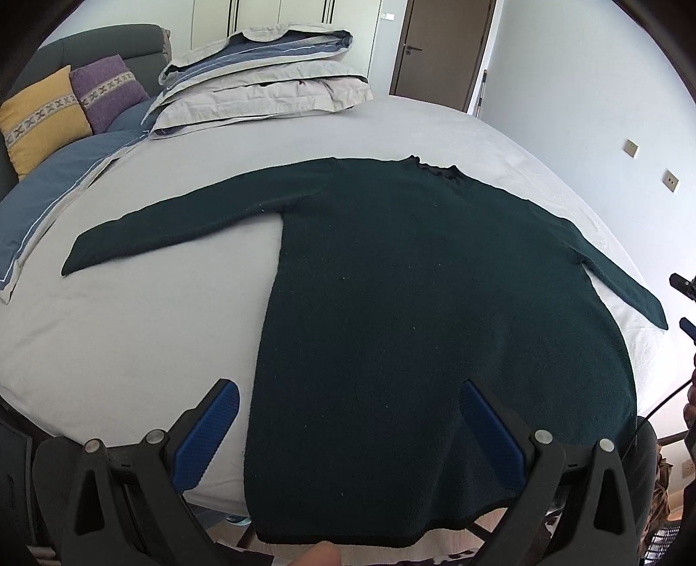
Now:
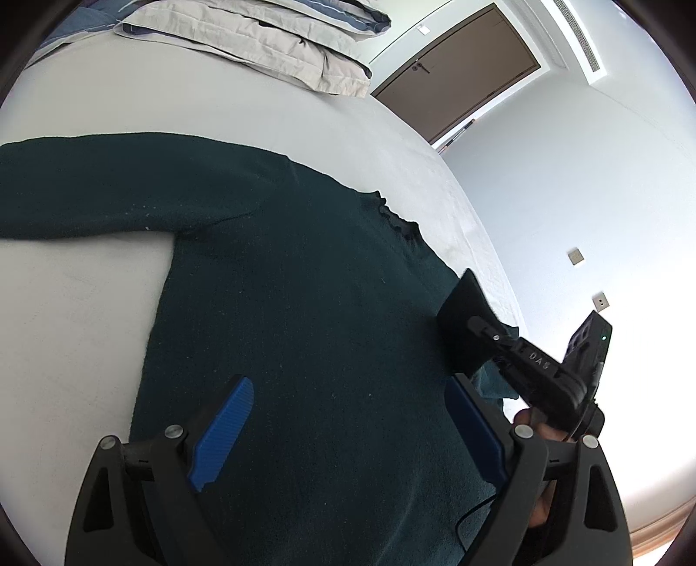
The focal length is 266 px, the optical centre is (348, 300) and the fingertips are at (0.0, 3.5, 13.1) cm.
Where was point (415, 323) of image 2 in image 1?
[473, 225]
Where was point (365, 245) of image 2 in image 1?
[411, 186]
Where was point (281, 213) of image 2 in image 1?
[342, 184]
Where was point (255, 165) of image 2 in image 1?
[312, 168]
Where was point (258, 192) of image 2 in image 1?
[321, 180]
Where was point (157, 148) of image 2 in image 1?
[244, 179]
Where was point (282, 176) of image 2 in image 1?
[334, 168]
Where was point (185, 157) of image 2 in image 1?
[265, 177]
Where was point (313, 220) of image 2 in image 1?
[367, 182]
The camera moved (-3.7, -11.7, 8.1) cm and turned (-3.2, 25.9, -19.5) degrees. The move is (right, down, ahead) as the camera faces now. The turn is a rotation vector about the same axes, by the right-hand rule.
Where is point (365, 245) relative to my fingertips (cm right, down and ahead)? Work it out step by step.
In image 1: (411, 186)
Lens distortion: too large to triangulate
Estimated depth ≈ 29.6 cm
Right of the camera = (x − centre x) × depth / focal length = (365 − 348) × 29.6 / 266 = 1.9 cm
Down from the camera = (y − centre y) × depth / focal length = (245 − 300) × 29.6 / 266 = -6.1 cm
Offset = (right, down, depth) − fingertips = (1.9, -6.1, 29.6) − (0.0, 3.5, 13.1) = (1.9, -9.6, 16.5) cm
Between the fingers? no
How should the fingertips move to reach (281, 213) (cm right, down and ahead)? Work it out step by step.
In image 1: (342, 184)
Lens distortion: too large to triangulate
Estimated depth ≈ 22.8 cm
Right of the camera ≈ -6.1 cm
Down from the camera ≈ -7.9 cm
Offset = (right, down, depth) − fingertips = (-6.1, -7.9, 22.8) − (0.0, 3.5, 13.1) = (-6.1, -11.4, 9.7) cm
Between the fingers? no
